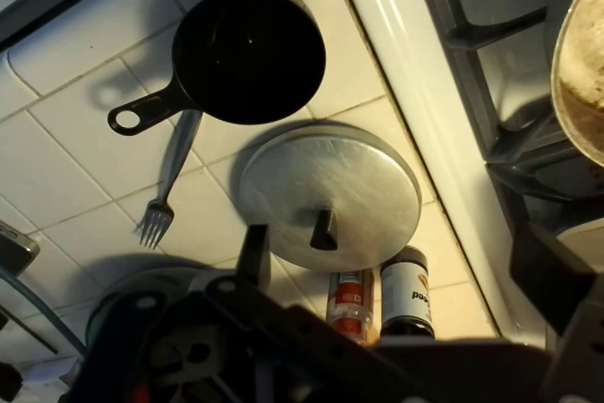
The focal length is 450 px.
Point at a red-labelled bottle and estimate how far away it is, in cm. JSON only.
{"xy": [350, 304], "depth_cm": 41.4}
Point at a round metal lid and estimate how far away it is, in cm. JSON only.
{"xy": [337, 173], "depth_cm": 35.3}
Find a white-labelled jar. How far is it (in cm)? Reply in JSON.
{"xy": [406, 294], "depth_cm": 39.2}
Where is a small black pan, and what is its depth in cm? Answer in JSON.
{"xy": [249, 57], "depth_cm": 32.5}
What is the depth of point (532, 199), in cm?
39.4
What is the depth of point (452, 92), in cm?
33.7
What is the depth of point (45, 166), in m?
0.429
